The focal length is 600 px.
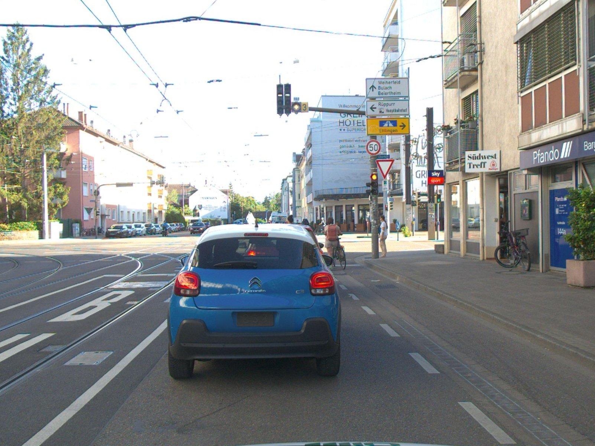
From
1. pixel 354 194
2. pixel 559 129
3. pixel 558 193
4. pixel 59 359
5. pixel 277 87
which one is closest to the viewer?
pixel 59 359

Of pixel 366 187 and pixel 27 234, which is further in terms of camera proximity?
pixel 366 187

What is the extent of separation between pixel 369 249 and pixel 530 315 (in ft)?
69.7

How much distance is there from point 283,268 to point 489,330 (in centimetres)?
406

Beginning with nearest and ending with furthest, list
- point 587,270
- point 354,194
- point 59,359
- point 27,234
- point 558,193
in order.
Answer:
point 59,359
point 587,270
point 558,193
point 27,234
point 354,194

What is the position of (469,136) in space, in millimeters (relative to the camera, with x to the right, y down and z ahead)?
(5487, -2623, 19001)

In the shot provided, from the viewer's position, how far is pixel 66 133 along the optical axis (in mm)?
59213

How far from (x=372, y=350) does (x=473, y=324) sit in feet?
7.68

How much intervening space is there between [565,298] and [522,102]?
6048 millimetres

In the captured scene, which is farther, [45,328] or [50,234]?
[50,234]

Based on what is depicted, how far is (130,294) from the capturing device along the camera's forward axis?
12795 millimetres

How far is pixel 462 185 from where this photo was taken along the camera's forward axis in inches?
830

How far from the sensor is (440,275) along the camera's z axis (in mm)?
14905

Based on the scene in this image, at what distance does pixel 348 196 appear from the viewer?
67.2 meters

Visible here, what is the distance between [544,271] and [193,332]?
1135 cm

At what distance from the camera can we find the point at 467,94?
20.4 metres

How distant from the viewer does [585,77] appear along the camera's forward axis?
1151cm

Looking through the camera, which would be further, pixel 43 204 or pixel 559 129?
pixel 43 204

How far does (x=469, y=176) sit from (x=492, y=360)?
14422 millimetres

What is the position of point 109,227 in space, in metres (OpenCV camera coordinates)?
(-24.95, 0.54, 80.78)

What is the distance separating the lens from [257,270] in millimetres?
5613

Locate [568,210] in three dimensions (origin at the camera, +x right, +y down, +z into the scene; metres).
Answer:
(6.26, -0.27, 13.63)

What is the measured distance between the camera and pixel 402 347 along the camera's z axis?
746 centimetres
